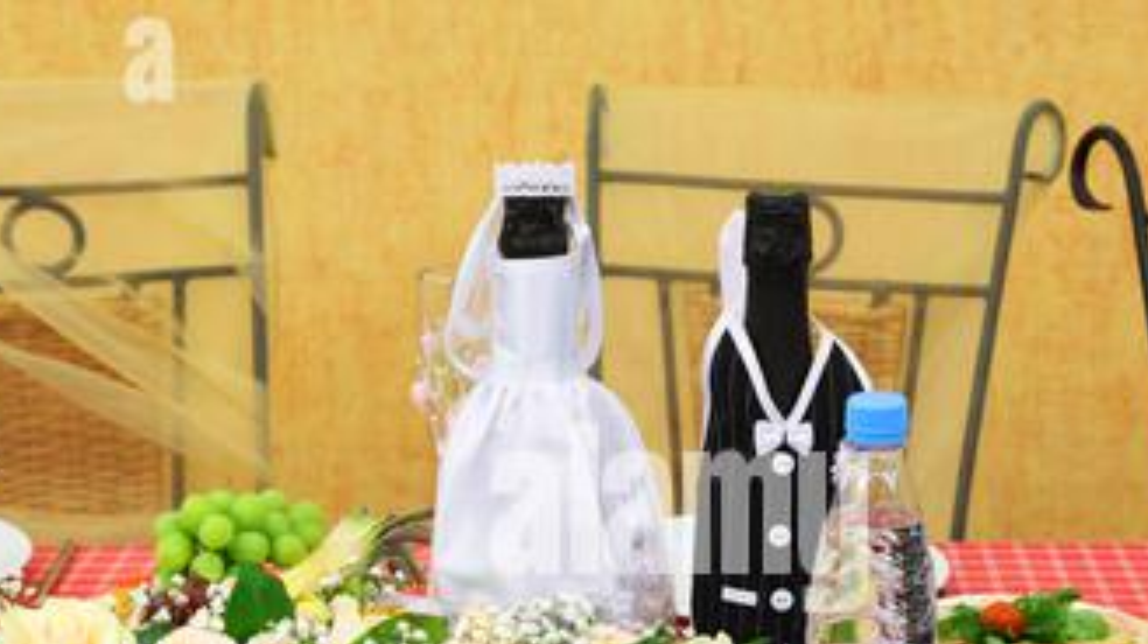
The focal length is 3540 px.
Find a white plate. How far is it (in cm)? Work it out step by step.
Pixel: (691, 551)
Edges: (670, 561), (950, 568)
Size in pixels = √((950 - 670)² + (568 - 561)²) = 280 px
True size ≈ 19.5 cm
Distance = focal length × true size / size in pixels = 3540 × 19.5 / 280 = 246.5 cm
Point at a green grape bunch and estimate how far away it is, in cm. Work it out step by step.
Pixel: (236, 533)
Edges: (155, 544), (323, 519)
Size in pixels = √((323 - 155)² + (544 - 519)²) = 170 px
True size ≈ 11.6 cm
Distance = focal length × true size / size in pixels = 3540 × 11.6 / 170 = 241.6 cm
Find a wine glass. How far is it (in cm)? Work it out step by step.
Pixel: (435, 358)
Edges: (432, 271), (439, 453)
Size in pixels = √((439 - 432)² + (453 - 271)²) = 182 px
True size ≈ 12.2 cm
Distance = focal length × true size / size in pixels = 3540 × 12.2 / 182 = 237.3 cm
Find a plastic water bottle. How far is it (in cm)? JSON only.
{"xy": [869, 565], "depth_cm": 208.3}
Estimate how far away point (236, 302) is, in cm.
325.8
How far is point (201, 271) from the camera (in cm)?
322.8
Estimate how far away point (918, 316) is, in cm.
320.7
